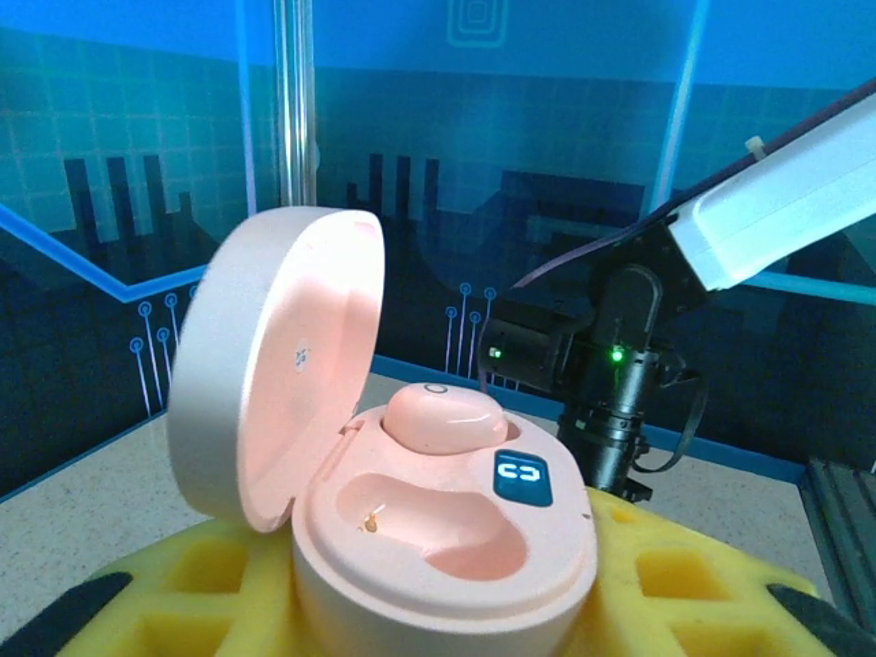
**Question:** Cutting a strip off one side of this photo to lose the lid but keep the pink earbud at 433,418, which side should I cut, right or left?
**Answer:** left

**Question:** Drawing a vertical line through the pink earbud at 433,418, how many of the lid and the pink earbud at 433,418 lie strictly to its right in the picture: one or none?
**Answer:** none

